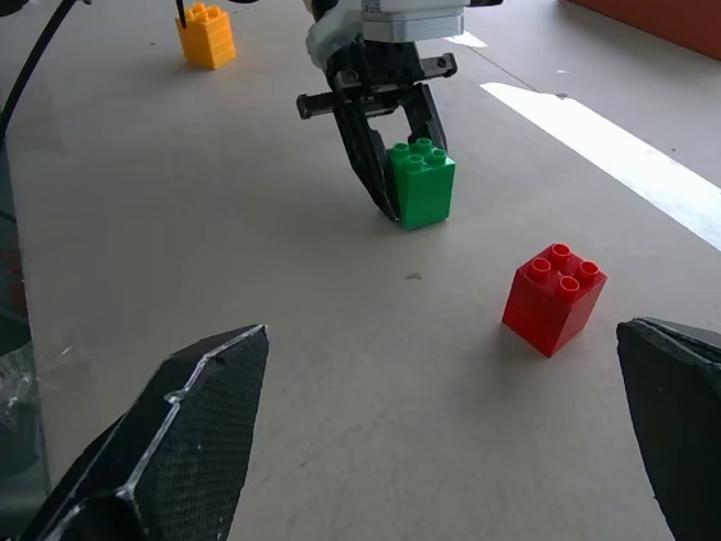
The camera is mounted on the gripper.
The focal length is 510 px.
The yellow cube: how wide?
About 42 millimetres.
